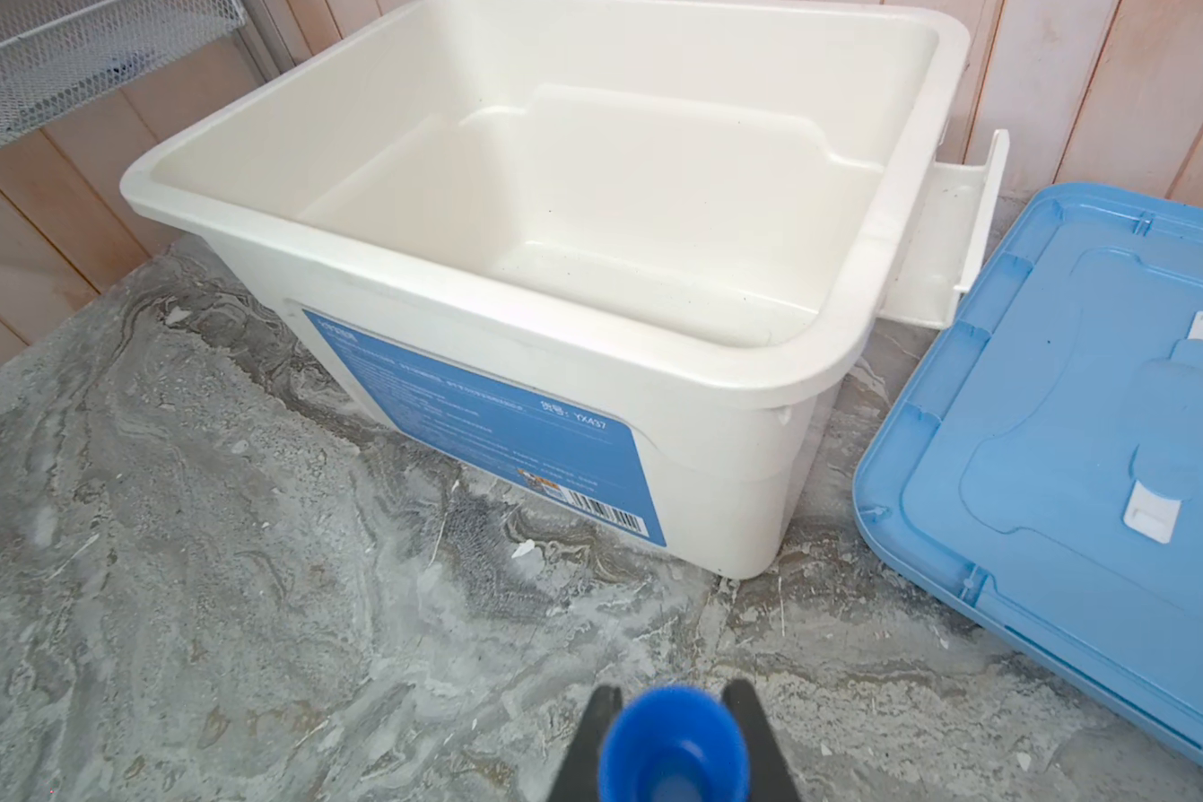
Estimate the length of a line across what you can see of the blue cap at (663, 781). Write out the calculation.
Actual size ~ 1.7 cm
Edge pixels: (598, 781), (748, 781)
Apparent size = 748 - 598 = 150 px
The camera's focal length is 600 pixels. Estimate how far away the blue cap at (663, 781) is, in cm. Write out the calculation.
Depth = focal length * actual size / apparent size = 600 * 1.7 / 150 = 6.8 cm
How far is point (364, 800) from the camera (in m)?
0.254
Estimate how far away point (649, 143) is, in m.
0.381
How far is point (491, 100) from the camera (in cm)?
41.5
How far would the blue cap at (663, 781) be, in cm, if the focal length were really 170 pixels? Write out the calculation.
Depth = focal length * actual size / apparent size = 170 * 1.7 / 150 = 1.9 cm
